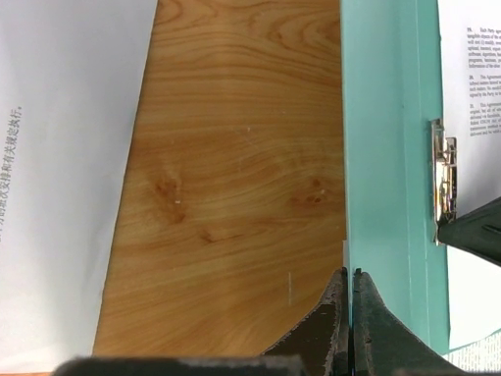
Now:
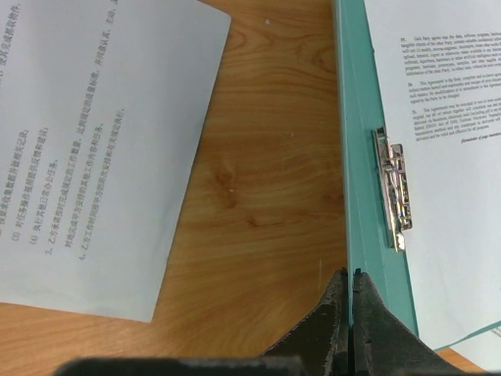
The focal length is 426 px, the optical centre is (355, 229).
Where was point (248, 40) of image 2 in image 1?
[185, 10]
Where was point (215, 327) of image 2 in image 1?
hidden
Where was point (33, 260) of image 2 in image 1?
out of view
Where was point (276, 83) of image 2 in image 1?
[225, 66]
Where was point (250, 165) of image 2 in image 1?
[199, 169]
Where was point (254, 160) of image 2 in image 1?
[203, 163]
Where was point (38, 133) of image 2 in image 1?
out of view
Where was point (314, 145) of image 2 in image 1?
[275, 140]
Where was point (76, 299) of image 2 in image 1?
out of view
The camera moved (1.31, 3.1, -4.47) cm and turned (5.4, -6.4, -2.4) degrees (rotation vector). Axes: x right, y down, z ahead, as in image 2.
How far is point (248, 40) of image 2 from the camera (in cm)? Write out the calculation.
In image 1: (185, 10)
Lens distortion: small
Without the rotation = (185, 10) rotated by (-5.4, 6.4, 2.4) degrees = (252, 60)
Disparity in y = 60 − 40 = 20 px
Pixels from centre = 60 − 229 = -169 px
Depth = (focal length × move down − pixels from centre × move ahead) / disparity = (426 × 3.1 − (-169) × (-4.47)) / 20 = (1320.6 − 755.43) / 20 = 565.17 / 20 = 28.3 cm
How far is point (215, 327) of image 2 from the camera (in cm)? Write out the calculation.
In image 1: hidden, so can't triangulate
Depth by eye ≈ 29.9 cm
